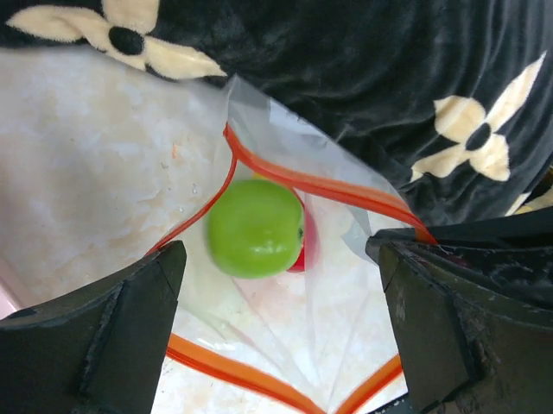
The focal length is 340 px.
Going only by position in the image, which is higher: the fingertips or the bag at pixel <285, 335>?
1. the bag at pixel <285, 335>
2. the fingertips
2

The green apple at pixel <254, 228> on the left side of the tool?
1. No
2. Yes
2

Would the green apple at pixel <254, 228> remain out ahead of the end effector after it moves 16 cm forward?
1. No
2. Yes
1

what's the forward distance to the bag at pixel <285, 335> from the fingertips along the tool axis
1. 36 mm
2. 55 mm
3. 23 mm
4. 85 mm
2

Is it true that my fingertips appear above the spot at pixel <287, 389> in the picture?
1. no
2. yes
2

